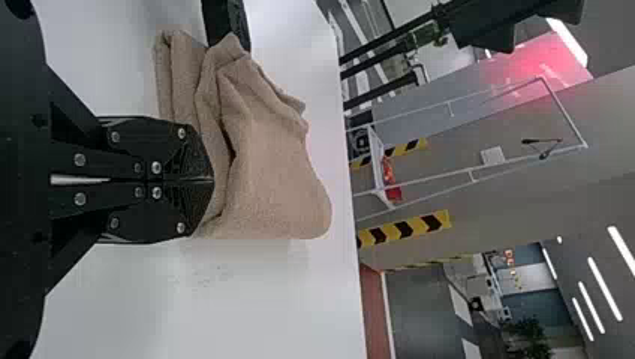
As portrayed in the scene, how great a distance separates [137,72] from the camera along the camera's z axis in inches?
10.60

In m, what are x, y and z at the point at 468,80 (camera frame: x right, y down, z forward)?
(1.115, -0.753, 2.477)

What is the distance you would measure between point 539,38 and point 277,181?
2733 millimetres

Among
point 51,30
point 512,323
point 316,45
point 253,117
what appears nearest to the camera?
point 51,30

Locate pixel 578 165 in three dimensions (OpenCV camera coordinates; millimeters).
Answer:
(1447, -73, 1817)

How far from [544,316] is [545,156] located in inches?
482.94

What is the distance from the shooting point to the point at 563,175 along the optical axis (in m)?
1.836

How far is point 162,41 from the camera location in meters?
0.296

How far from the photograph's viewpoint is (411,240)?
2301 millimetres

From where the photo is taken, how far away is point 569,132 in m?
1.914

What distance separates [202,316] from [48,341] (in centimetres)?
9.9

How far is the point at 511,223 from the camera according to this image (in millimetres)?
2132

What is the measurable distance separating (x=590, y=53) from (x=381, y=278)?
379.9 centimetres

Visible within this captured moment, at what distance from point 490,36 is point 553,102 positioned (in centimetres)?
60.6

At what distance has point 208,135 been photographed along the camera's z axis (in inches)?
10.89

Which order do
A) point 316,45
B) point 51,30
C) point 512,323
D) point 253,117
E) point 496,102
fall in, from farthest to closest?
point 512,323 > point 496,102 > point 316,45 > point 253,117 > point 51,30

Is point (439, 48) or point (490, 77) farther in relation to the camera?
point (439, 48)

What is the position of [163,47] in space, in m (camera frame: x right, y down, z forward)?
(-0.144, -0.120, 0.294)

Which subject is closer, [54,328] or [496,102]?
[54,328]

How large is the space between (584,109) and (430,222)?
3.698 ft

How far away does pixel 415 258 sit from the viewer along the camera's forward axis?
8.613 ft

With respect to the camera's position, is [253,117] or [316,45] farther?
[316,45]

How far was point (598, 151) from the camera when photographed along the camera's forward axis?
5.896ft
